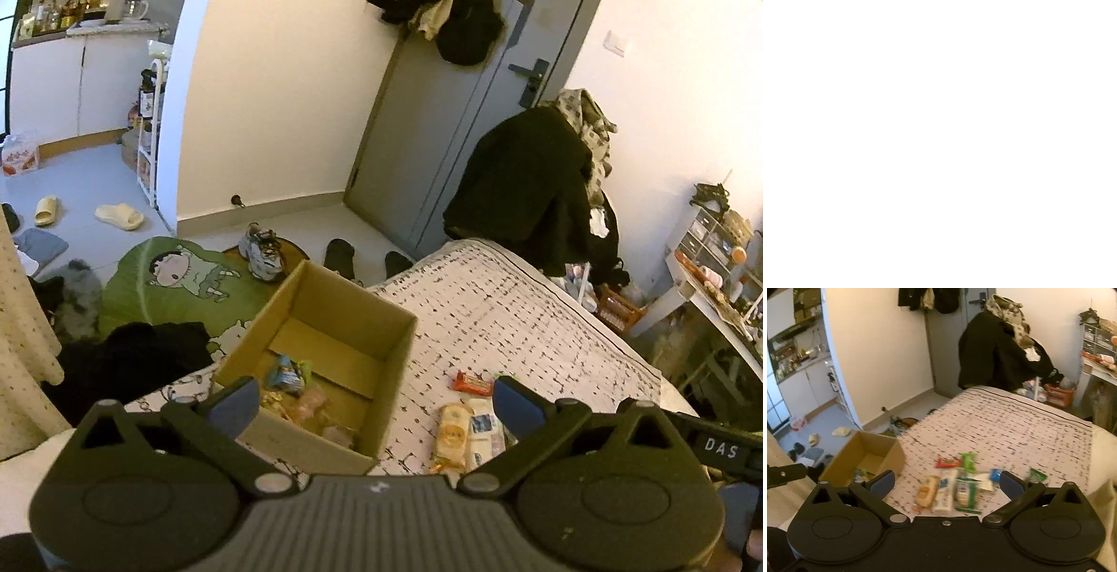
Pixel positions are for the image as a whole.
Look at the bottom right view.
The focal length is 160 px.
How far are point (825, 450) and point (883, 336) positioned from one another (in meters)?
1.125

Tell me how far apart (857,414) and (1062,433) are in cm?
140.5

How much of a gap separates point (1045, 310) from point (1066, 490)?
1.088 meters

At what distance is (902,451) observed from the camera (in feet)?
1.352

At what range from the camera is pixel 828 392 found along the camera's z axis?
72.84 inches

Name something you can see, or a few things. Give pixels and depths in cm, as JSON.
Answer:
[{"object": "patterned bedspread", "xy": [1018, 427], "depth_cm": 49.7}, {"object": "bright green packet", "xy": [969, 461], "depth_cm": 39.7}, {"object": "green-and-white packet", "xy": [967, 495], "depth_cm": 31.1}, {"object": "small blue packet", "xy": [996, 474], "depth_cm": 35.2}]

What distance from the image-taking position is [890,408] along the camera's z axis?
1472 mm

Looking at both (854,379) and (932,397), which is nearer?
(854,379)

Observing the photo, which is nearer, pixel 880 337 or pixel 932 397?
pixel 880 337

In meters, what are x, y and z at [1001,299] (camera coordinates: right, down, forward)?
(0.286, -0.687, 0.597)

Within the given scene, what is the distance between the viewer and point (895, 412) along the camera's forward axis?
1.499 m

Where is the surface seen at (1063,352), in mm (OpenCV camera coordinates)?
(704, -478, 708)

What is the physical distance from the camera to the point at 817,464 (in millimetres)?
1048

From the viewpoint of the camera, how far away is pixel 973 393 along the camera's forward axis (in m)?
0.690

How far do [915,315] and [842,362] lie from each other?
0.787m

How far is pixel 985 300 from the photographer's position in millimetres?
862

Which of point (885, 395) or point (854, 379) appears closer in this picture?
point (854, 379)

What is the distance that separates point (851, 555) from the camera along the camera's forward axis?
3.2 centimetres
